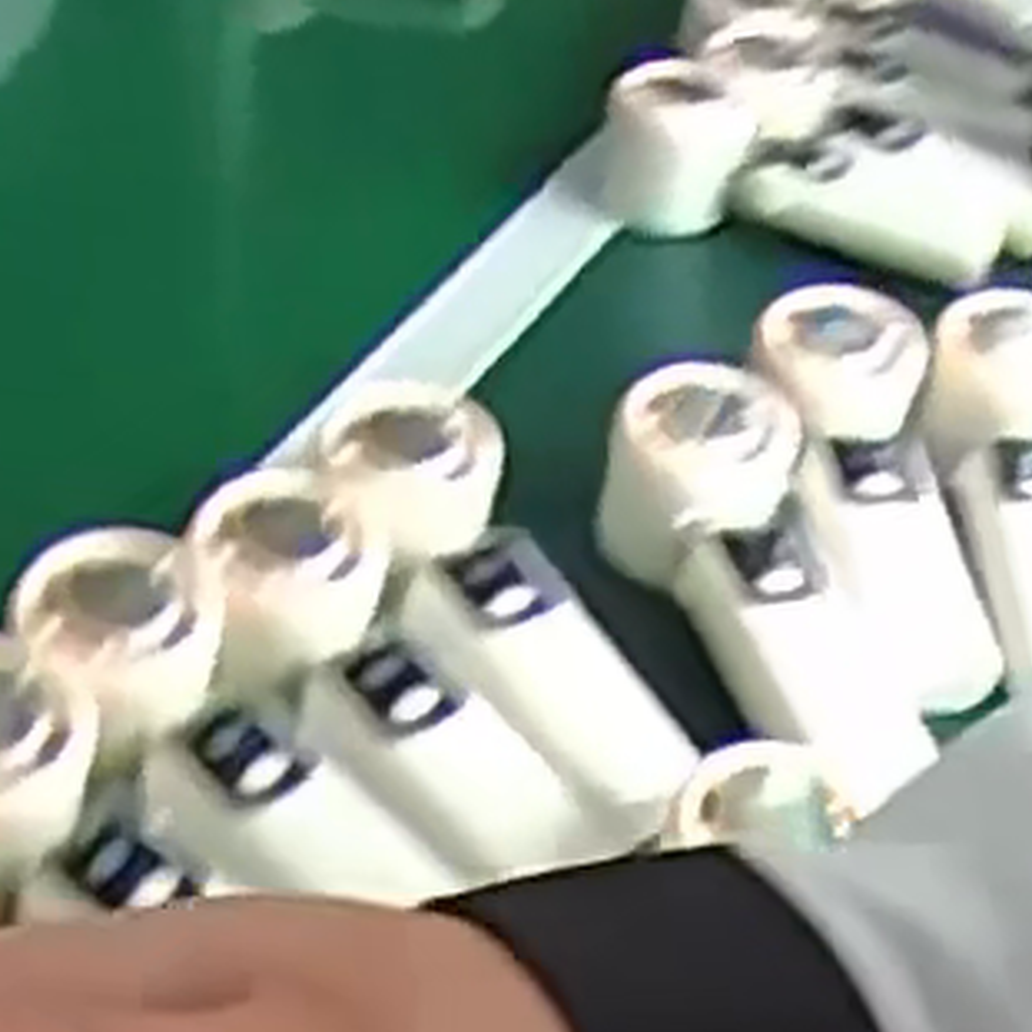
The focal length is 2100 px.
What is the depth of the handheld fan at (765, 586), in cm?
67.1
